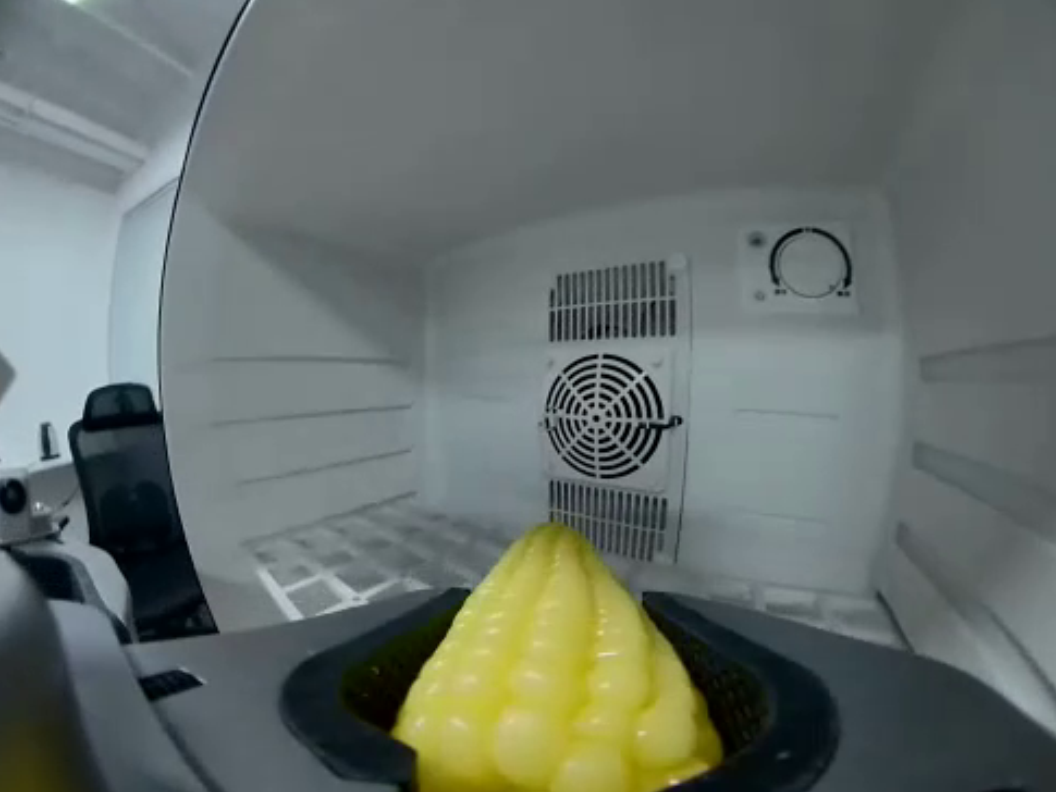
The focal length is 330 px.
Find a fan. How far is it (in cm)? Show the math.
Location: (606, 414)
Edges: (560, 371), (647, 459)
Apparent span = sqrt((647 - 560)**2 + (459 - 371)**2) = 124 px
Actual span ~ 7.9 cm
Depth = focal length * actual span / apparent span = 330 * 7.9 / 124 = 21.0 cm
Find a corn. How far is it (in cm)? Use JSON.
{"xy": [554, 708], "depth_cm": 5.6}
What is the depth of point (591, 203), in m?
0.176
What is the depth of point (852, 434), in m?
0.134
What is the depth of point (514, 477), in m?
0.252
